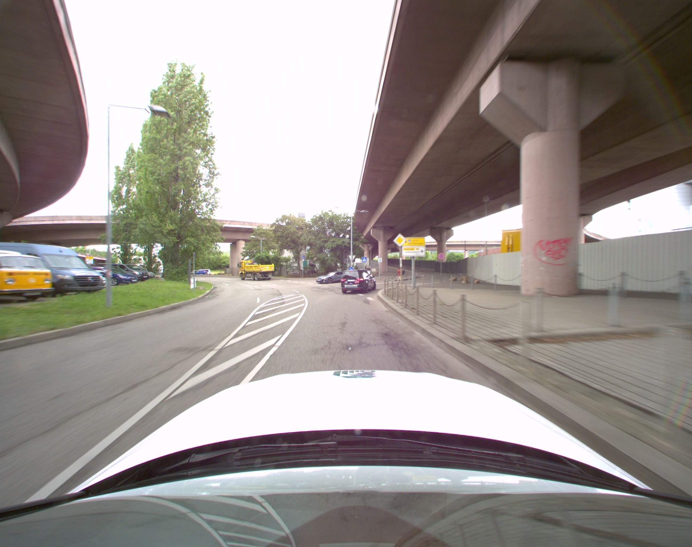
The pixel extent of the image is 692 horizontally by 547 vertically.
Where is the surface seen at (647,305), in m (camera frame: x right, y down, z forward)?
(8.60, 0.96, 7.50)

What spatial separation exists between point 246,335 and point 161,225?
3120 cm

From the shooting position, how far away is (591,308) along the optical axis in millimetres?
7501

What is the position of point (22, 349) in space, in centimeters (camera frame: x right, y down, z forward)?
(-753, 175, 594)

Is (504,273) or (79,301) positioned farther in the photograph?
(504,273)

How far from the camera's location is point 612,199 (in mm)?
33320

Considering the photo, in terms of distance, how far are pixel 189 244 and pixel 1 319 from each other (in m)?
27.5

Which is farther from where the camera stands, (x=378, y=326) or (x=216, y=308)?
(x=216, y=308)

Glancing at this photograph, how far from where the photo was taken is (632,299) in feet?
29.0

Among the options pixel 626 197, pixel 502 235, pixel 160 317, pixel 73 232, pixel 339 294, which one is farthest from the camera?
pixel 73 232

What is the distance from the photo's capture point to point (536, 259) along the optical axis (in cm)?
1098

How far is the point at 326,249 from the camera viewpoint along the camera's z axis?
1750 inches

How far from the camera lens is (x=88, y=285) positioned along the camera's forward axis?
13.0 m

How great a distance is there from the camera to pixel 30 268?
410 inches

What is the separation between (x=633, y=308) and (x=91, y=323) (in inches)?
633

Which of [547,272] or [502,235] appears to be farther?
[502,235]

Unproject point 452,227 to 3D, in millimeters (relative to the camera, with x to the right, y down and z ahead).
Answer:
(23236, -9984, 58951)

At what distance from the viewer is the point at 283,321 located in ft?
27.7

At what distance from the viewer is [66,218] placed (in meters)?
49.7

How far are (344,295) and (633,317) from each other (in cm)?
1338

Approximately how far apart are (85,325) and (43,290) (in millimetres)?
5563

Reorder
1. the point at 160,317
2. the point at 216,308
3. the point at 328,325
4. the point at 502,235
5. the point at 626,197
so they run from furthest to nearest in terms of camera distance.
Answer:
the point at 626,197
the point at 502,235
the point at 216,308
the point at 160,317
the point at 328,325

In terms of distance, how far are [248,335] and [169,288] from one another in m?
16.5
